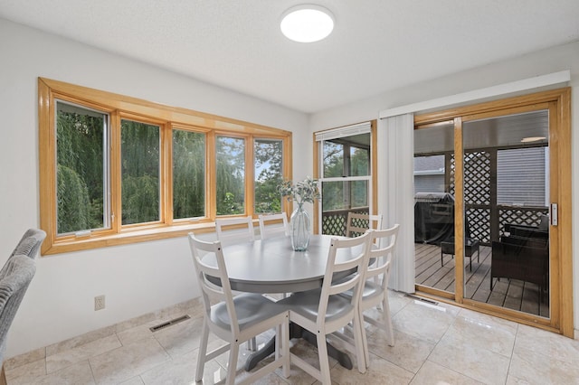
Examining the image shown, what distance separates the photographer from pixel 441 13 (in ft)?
5.90

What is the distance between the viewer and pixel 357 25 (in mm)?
1930

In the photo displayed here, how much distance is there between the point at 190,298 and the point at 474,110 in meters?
3.61

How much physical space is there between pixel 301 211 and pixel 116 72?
208 cm

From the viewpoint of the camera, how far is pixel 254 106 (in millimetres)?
3453

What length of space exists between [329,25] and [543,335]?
3.10 metres

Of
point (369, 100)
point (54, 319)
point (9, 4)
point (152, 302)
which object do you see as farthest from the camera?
point (369, 100)

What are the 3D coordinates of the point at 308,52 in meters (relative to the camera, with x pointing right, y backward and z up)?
(0.17, -2.30, 1.25)

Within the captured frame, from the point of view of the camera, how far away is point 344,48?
2240 mm

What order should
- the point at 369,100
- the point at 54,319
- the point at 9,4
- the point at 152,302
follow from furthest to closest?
the point at 369,100 > the point at 152,302 > the point at 54,319 > the point at 9,4

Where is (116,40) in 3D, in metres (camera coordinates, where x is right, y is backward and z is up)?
(-1.41, -2.10, 1.24)

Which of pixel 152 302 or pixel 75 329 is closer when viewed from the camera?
pixel 75 329

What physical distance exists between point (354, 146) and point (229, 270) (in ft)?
9.01

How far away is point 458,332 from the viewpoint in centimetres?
229

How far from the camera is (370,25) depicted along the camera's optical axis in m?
1.93

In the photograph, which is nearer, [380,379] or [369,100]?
[380,379]

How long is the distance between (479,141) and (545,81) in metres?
0.69

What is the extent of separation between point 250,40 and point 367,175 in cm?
228

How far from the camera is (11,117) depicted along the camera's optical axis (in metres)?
1.86

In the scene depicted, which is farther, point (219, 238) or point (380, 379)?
point (219, 238)

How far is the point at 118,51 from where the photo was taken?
7.44ft

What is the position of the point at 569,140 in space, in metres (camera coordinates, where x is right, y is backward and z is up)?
(2.38, -2.19, 0.44)

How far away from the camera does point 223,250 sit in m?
2.22
